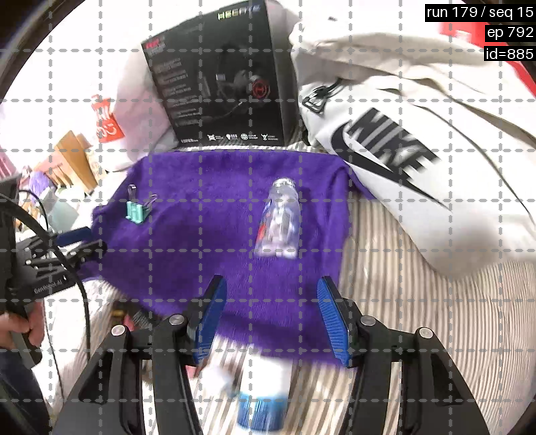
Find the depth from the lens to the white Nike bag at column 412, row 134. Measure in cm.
12.8 centimeters
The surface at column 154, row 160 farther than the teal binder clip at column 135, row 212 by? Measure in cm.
4.5 centimeters
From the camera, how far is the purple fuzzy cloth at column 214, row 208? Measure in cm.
24.5 centimeters
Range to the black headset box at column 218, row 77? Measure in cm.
22.6 centimeters
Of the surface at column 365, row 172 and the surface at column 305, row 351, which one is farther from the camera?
the surface at column 365, row 172
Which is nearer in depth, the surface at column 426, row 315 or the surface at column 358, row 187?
the surface at column 426, row 315
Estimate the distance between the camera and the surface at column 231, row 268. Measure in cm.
19.6 centimeters
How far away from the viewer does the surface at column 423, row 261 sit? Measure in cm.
17.3 centimeters
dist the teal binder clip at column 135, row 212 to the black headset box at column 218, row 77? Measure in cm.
22.4 centimeters
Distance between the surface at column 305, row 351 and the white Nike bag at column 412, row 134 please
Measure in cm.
19.1 centimeters
